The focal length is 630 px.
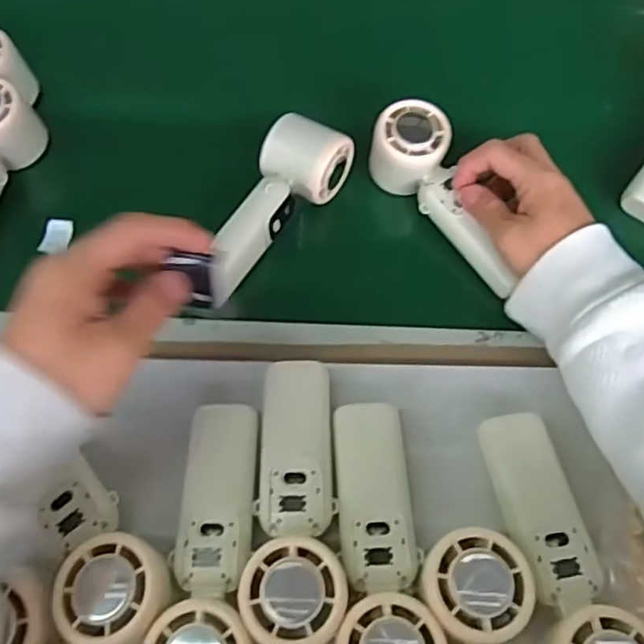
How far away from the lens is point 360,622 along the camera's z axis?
33.1cm

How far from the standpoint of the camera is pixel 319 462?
0.383 meters

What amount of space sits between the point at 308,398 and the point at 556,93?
583 mm

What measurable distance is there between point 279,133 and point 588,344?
0.854 ft

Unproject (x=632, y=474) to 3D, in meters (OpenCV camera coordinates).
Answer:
(0.174, 0.085, 0.360)

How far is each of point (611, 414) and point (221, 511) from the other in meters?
0.234

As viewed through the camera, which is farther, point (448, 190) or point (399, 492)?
point (448, 190)

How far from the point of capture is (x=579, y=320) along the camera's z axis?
0.383 metres

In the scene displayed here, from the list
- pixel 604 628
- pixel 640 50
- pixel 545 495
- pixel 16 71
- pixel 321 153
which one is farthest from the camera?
pixel 640 50

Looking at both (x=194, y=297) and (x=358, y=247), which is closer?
(x=194, y=297)

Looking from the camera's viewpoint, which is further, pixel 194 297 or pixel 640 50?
pixel 640 50

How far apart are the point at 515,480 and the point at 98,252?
0.267 metres

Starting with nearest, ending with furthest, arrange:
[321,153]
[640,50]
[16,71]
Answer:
[321,153] → [16,71] → [640,50]

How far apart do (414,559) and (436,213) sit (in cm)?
24.4

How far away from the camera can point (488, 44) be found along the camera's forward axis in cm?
76.8

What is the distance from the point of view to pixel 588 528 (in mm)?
375

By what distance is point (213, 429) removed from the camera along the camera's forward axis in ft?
1.304

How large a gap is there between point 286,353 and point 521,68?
1.803ft

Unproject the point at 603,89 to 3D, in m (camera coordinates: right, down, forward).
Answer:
(0.338, -0.280, 0.748)

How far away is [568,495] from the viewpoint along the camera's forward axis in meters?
0.379

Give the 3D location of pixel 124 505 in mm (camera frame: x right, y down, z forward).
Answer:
(-121, 112, 387)

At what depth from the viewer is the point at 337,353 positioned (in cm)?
45.1

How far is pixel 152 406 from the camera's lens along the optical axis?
0.405 metres
